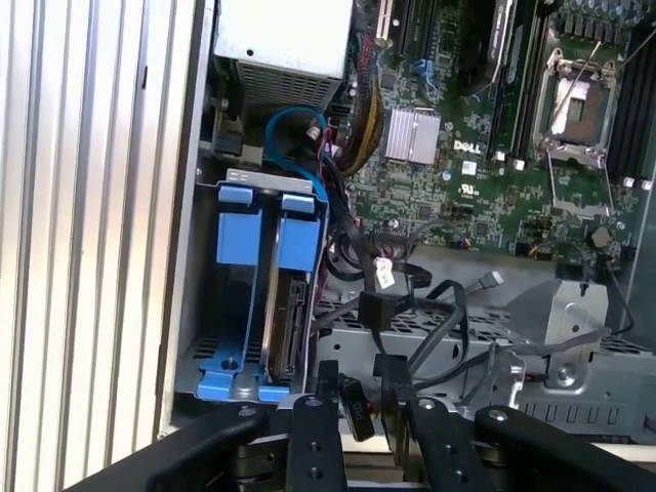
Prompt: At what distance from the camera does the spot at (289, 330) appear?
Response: 8.8 in.

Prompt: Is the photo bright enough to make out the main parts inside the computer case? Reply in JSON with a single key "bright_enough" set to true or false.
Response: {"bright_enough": true}

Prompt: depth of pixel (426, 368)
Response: 11.5 in.

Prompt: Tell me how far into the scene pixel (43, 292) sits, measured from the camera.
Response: 13.5 in.

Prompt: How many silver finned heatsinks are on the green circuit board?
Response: Just one

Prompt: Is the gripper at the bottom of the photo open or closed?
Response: Partly open

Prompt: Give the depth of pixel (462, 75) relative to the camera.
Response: 12.7 in.

